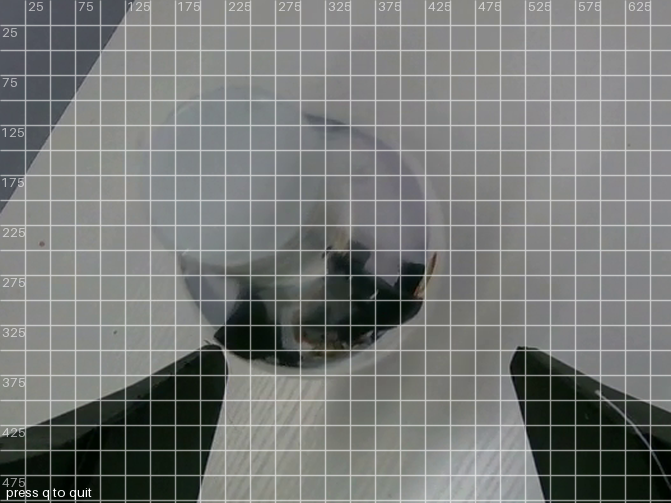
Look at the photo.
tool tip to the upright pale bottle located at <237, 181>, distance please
8.2 centimetres

